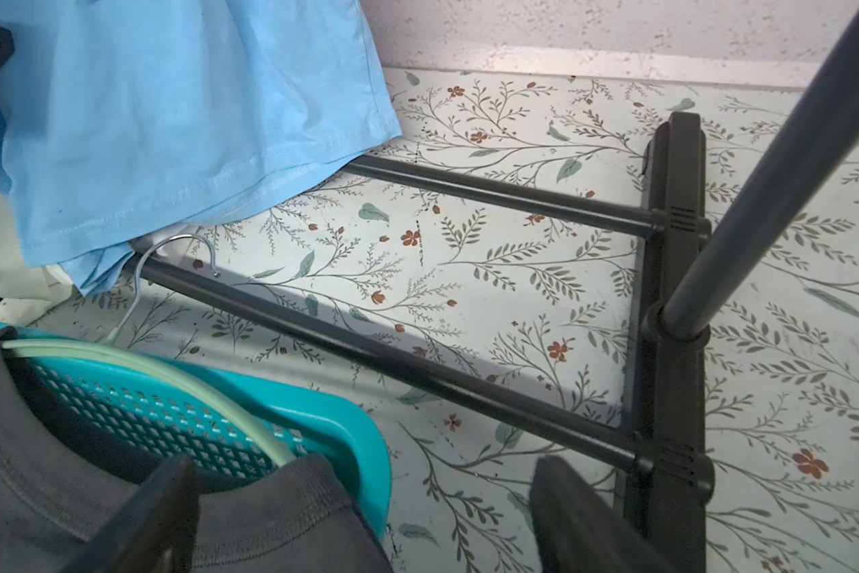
> camera to the teal basket at (152, 415) distance pls
Measure in centimetres.
25.3
> How far across, left or right, is the teal basket at (152, 415) from the jaws (centimetres)?
left: 12.1
